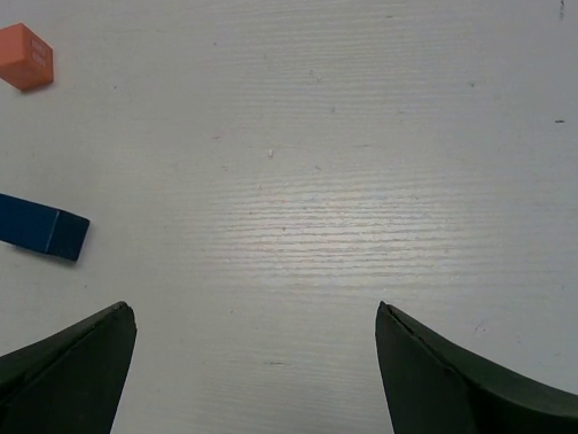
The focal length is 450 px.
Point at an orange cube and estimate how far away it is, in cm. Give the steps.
Position in the image: (18, 56)
Opposite edges: (19, 23), (22, 90)
Apparent span = √((22 − 19)² + (90 − 23)²) = 67 px
Actual span ≈ 4.5 cm
Distance = focal length × actual span ÷ apparent span = 450 × 4.5 ÷ 67 = 30.2 cm
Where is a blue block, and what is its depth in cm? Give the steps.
Position in the image: (26, 224)
Opposite edges: (27, 248), (39, 205)
Apparent span = √((39 − 27)² + (248 − 205)²) = 45 px
Actual span ≈ 2.8 cm
Distance = focal length × actual span ÷ apparent span = 450 × 2.8 ÷ 45 = 28.0 cm
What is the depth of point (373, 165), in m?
0.267
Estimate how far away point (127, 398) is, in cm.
28.3
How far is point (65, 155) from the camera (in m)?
0.321
